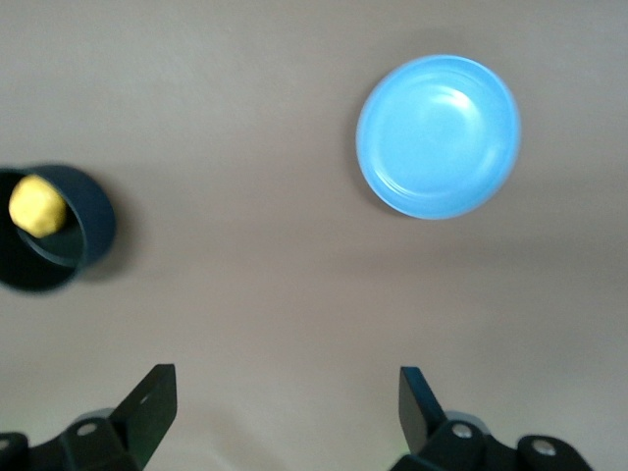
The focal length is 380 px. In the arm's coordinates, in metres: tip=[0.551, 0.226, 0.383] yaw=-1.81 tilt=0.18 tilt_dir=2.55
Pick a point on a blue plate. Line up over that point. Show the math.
Blue plate: pixel (437, 139)
Going straight down, the gripper lands at: (322, 203)
Offset right in the image ≈ 0.151 m
Offset up in the image ≈ 0.087 m
Image right, in the arm's axes = (cos(yaw), sin(yaw)) = (cos(-1.81), sin(-1.81)) = (-0.237, -0.972)
Image up, in the arm's axes = (-sin(yaw), cos(yaw)) = (0.972, -0.237)
Move = offset right · image right + offset up · image up = 0.151 · (-0.237, -0.972) + 0.087 · (0.972, -0.237) = (0.049, -0.167) m
Target = tip + move = (0.551, 0.226) + (0.049, -0.167) = (0.600, 0.059) m
Distance to move = √(0.049² + (-0.167)²) = 0.174 m
Lined up already (within 0.02 m)? 0.174 ≥ 0.02, so no
